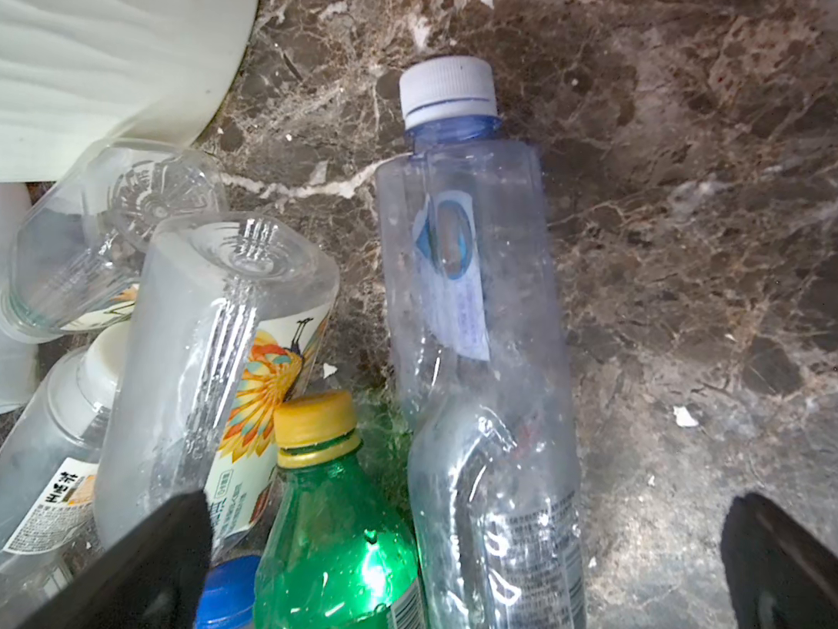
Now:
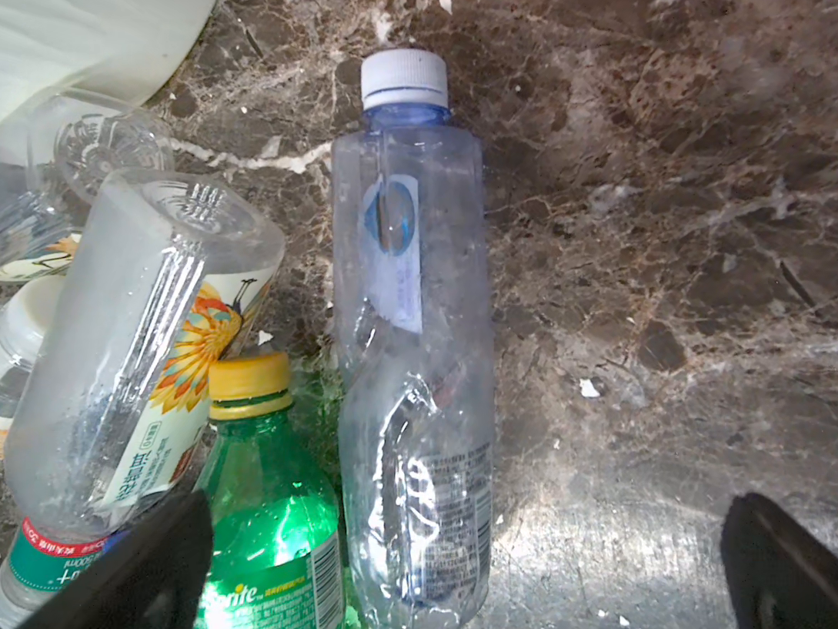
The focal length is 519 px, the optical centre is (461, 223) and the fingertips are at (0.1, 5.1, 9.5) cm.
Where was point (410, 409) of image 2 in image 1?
[484, 445]
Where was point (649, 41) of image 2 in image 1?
[728, 8]
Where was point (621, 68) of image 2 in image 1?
[696, 45]
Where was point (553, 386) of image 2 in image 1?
[642, 415]
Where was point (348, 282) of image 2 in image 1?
[407, 312]
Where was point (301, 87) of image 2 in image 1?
[342, 107]
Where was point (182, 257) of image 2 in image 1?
[234, 306]
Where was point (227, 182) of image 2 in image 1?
[279, 214]
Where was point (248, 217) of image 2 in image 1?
[300, 251]
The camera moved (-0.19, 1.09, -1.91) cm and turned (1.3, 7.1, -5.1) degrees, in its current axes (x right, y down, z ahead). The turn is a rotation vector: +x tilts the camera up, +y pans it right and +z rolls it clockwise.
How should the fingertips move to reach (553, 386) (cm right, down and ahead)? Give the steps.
Same point in image 1: (642, 415)
Lens distortion: small
With the camera's turn undone = (642, 415) rotated by (-1.3, -7.1, 5.1) degrees = (556, 434)
Disparity in y = 434 − 386 = 48 px
Pixels from centre = 434 − 223 = 211 px
Depth = (focal length × move down − pixels from centre × move ahead) ÷ disparity = (519 × 1.09 − 211 × (-1.91)) ÷ 48 = (565.71 − (-403.01)) ÷ 48 = 968.72 ÷ 48 = 20.2 cm
Right of the camera ≈ 3.6 cm
Down from the camera ≈ 5.9 cm
Offset = (right, down, depth) − fingertips = (3.6, 5.9, 20.2) − (0.1, 5.1, 9.5) = (3.5, 0.8, 10.7) cm
Is that point where the fingertips would close? no
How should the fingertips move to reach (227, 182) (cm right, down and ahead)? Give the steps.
Same point in image 1: (279, 214)
Lens distortion: small, but non-square pixels can throw off triangulation
Estimated depth ≈ 25.6 cm
Right of the camera = (x − centre x) × depth ÷ focal length = (227 − 461) × 25.6 ÷ 519 = -11.5 cm
Down from the camera = (y − centre y) × depth ÷ focal length = (182 − 223) × 25.6 ÷ 519 = -2.0 cm
Offset = (right, down, depth) − fingertips = (-11.5, -2.0, 25.6) − (0.1, 5.1, 9.5) = (-11.6, -7.1, 16.1) cm
Is that point where the fingertips would close? no
